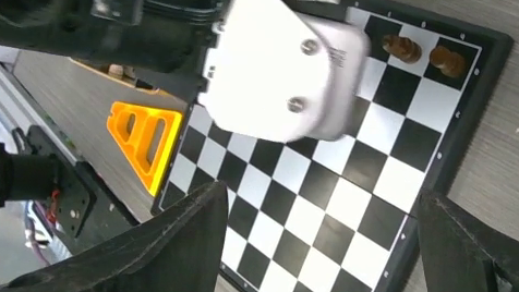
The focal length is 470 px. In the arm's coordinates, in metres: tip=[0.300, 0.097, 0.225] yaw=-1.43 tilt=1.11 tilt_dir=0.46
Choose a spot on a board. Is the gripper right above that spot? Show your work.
Board: pixel (321, 245)
Spot straight below the gripper: (490, 204)
Offset right in the image: about -0.132 m
Offset up in the image: about -0.033 m
Image right, in the arm's axes = (cos(yaw), sin(yaw)) = (cos(-1.43), sin(-1.43)) = (0.140, -0.990)
Image up, in the arm's axes = (-sin(yaw), cos(yaw)) = (0.990, 0.140)
Move = offset right * image right + offset up * image up = -0.132 * (0.140, -0.990) + (-0.033) * (0.990, 0.140) = (-0.051, 0.126) m
Goal = tip + move = (0.300, 0.097) + (-0.051, 0.126) = (0.249, 0.223) m
Distance to move = sqrt((-0.051)^2 + 0.126^2) = 0.136 m
Lined up (within 0.02 m)? 0.136 >= 0.02, so no
